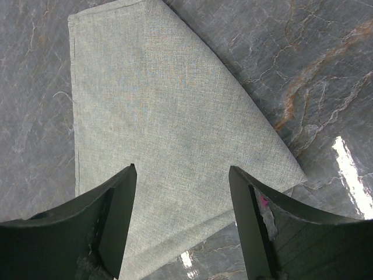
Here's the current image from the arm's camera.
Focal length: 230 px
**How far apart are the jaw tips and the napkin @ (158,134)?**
13.1 centimeters away.

